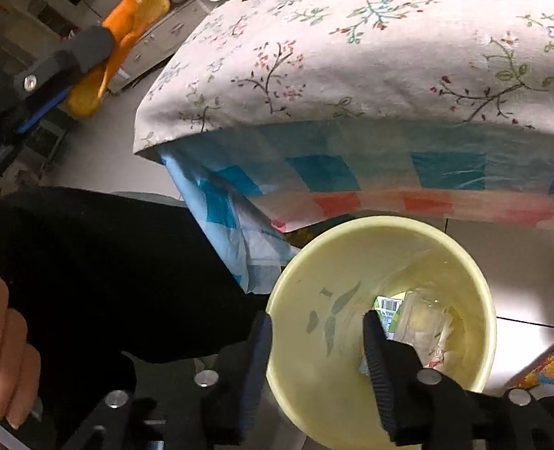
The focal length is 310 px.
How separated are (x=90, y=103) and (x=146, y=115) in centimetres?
17.4

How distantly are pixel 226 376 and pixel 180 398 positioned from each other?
0.016m

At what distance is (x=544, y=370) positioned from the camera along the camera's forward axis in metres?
0.240

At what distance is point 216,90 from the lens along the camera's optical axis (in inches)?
7.61

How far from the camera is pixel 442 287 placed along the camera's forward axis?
0.334 m

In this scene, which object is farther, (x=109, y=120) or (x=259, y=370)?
(x=109, y=120)

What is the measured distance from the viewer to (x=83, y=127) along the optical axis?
315.4cm

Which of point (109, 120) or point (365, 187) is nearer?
point (365, 187)

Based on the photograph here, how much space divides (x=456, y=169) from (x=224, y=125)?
6.89 inches

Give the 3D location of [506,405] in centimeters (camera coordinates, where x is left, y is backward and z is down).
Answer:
(-5.8, -5.2, 4.7)

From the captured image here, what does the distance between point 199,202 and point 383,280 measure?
26.4 centimetres

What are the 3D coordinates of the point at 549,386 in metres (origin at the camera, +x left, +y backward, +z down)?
(-0.323, -0.216, 0.193)

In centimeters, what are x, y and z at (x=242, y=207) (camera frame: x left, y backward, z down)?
(4.8, -41.5, -2.4)

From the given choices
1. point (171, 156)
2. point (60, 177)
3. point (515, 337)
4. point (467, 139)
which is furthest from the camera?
point (60, 177)

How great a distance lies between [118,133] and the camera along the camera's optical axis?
1.887 meters

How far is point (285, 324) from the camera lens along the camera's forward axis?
309 millimetres

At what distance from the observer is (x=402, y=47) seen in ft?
0.371

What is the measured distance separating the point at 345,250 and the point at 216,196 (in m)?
0.168

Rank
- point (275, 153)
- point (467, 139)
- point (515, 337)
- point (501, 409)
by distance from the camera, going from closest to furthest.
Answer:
point (501, 409) < point (467, 139) < point (275, 153) < point (515, 337)

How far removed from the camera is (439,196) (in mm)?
247

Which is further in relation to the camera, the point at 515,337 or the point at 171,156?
the point at 515,337

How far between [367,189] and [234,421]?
0.239 metres

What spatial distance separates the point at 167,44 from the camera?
164.0 centimetres
